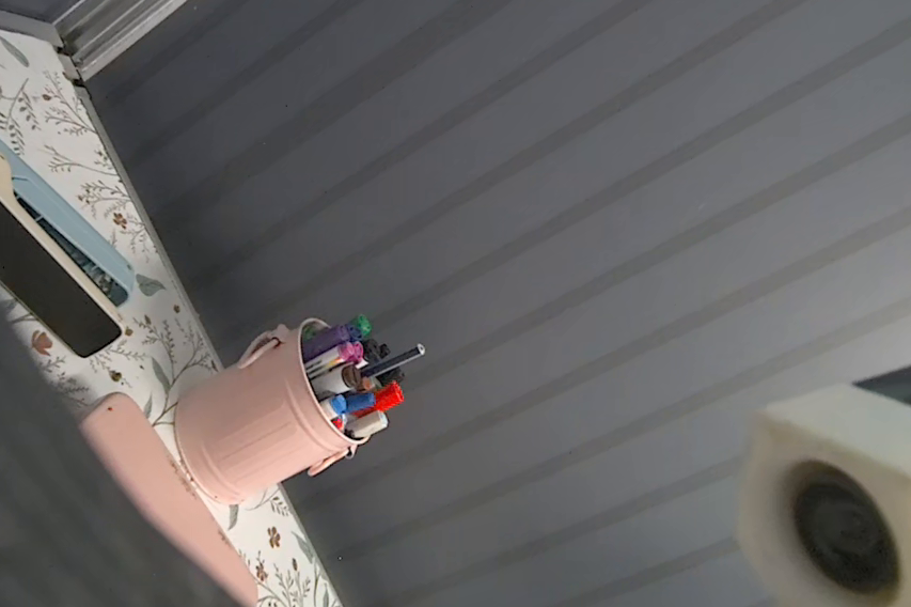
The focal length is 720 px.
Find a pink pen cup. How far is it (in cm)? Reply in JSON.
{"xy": [258, 435], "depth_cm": 49.5}
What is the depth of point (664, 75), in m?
0.550
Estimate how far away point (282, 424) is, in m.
0.489
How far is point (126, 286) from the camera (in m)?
0.495
